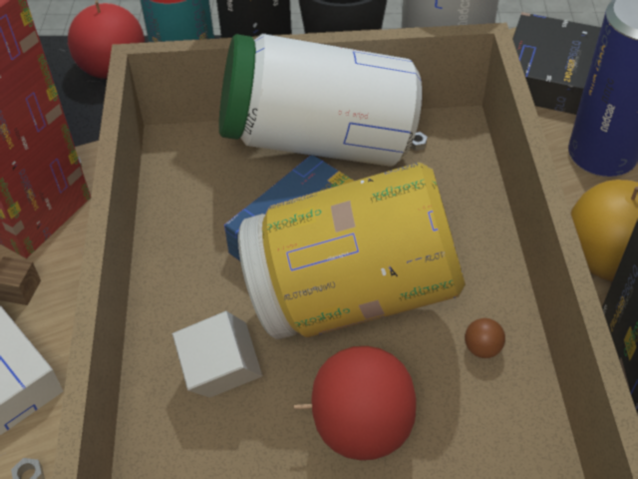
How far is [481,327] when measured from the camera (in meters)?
0.543

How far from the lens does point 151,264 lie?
61.1cm

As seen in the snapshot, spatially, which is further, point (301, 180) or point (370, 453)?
point (301, 180)

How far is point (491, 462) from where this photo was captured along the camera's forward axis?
51.2 centimetres

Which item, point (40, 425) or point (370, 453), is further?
point (40, 425)

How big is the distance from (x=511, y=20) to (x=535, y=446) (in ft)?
5.658

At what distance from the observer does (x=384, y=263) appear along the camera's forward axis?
485mm

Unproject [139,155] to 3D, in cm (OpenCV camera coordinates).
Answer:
(-13.9, -6.5, 67.1)

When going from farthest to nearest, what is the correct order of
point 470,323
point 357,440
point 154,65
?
point 154,65 > point 470,323 > point 357,440

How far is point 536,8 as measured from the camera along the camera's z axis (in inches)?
83.04

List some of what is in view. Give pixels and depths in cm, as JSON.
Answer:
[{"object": "box", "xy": [555, 59], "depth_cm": 70.5}, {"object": "jar", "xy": [319, 100], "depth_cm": 58.4}]

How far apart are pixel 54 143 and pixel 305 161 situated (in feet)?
0.574

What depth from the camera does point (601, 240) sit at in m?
0.559

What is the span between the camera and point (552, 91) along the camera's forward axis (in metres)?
0.695

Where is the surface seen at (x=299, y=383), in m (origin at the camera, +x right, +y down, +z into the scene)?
(-0.012, 0.091, 0.548)

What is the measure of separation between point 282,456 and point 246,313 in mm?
107

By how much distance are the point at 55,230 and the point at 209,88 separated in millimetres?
160

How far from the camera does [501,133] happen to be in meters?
0.650
